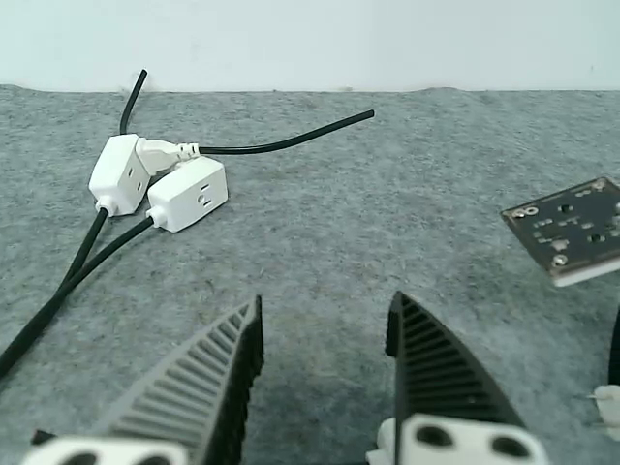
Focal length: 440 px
> Find the distance between pixel (142, 53) and the camera.
about 380 mm
> Depth ordering question: pixel (509, 424) in front of pixel (361, 73) relative to the camera? True or false?
true
> Estimate depth: pixel (171, 379).
about 91 mm
